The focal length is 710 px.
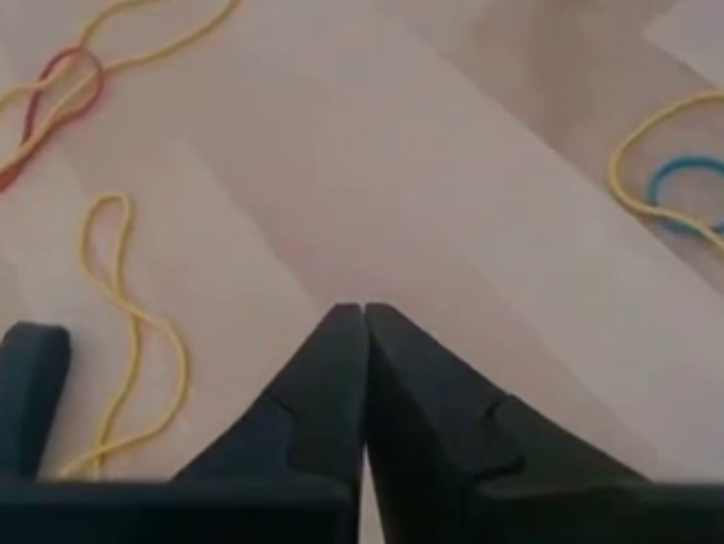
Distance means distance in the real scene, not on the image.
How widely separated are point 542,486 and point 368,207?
7.58 inches

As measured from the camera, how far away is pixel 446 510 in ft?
0.245

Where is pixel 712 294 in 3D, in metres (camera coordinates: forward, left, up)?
(0.211, -0.098, -0.006)

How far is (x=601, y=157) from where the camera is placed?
0.231 metres

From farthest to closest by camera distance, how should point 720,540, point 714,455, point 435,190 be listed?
point 435,190 > point 714,455 > point 720,540

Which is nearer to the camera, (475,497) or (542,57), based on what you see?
(475,497)

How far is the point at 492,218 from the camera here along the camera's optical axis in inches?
9.28

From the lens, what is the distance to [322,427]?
0.231 ft

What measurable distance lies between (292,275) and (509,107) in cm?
9.5

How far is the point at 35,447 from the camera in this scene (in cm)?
25.5

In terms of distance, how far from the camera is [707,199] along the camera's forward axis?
21.8 centimetres

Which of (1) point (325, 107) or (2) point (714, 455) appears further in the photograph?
(1) point (325, 107)

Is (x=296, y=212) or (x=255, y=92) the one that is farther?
(x=255, y=92)

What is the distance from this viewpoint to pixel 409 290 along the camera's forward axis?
237 millimetres

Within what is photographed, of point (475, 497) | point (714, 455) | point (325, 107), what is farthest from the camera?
point (325, 107)

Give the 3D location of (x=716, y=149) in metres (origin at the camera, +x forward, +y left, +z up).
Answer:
(0.221, -0.106, 0.037)

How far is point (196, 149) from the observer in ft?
0.916

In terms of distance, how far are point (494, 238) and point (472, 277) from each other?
1.5 centimetres

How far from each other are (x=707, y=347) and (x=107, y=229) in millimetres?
216

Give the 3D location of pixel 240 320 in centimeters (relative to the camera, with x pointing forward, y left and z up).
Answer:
(25.2, 4.4, -1.7)

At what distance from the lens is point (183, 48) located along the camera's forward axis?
0.974 ft

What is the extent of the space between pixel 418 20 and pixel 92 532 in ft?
0.844

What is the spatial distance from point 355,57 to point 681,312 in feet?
0.472
